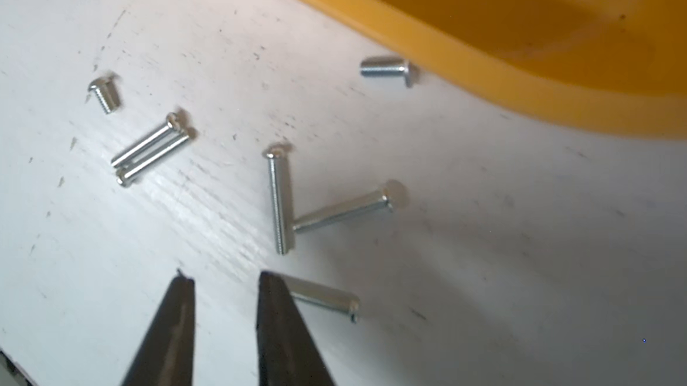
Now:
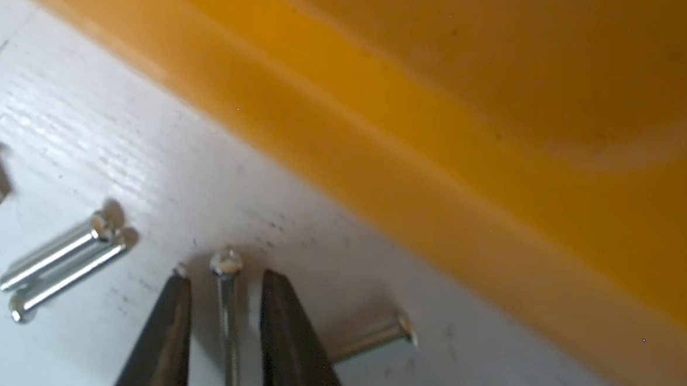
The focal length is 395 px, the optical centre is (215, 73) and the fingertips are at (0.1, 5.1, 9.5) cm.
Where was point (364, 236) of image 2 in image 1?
[353, 131]
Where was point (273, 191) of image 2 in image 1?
[287, 100]
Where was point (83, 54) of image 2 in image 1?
[168, 15]
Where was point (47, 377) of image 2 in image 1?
[135, 231]
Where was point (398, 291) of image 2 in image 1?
[380, 172]
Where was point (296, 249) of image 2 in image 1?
[304, 142]
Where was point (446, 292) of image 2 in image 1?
[417, 173]
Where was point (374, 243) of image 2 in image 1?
[360, 136]
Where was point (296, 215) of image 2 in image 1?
[303, 117]
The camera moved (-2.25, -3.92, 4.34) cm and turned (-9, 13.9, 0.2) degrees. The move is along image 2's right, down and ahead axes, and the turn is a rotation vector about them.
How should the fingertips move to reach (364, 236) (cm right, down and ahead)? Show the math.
In image 1: (353, 131)
Lens distortion: small
Without the rotation = (353, 131) rotated by (9, -13.9, -0.2) degrees = (251, 67)
Parallax in y = 67 - 236 = -169 px
Pixels from centre = 67 - 73 = -6 px
Depth = (focal length * move down - pixels from centre * move ahead) / parallax = (395 * (-3.92) - (-6) * 4.34) / (-169) = (-1548.4 - (-26.04)) / (-169) = -1522.36 / (-169) = 9.0 cm
Right of the camera ~ 3.4 cm
Down from the camera ~ 3.5 cm
From the fingertips = (right, down, depth) - fingertips = (3.4, 3.5, 9.0) - (0.1, 5.1, 9.5) = (3.3, -1.6, -0.5) cm
Would the fingertips close on that exact spot? maybe
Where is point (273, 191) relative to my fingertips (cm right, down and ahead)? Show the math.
In image 1: (287, 100)
Lens distortion: small
Without the rotation = (287, 100) rotated by (9, -13.9, -0.2) degrees = (190, 37)
Parallax in y = 37 - 191 = -154 px
Pixels from centre = 37 - 73 = -36 px
Depth = (focal length * move down - pixels from centre * move ahead) / parallax = (395 * (-3.92) - (-36) * 4.34) / (-154) = (-1548.4 - (-156.24)) / (-154) = -1392.16 / (-154) = 9.0 cm
Right of the camera ~ 1.3 cm
Down from the camera ~ 2.5 cm
From the fingertips = (right, down, depth) - fingertips = (1.3, 2.5, 9.0) - (0.1, 5.1, 9.5) = (1.2, -2.6, -0.5) cm
Would the fingertips close on that exact spot? no
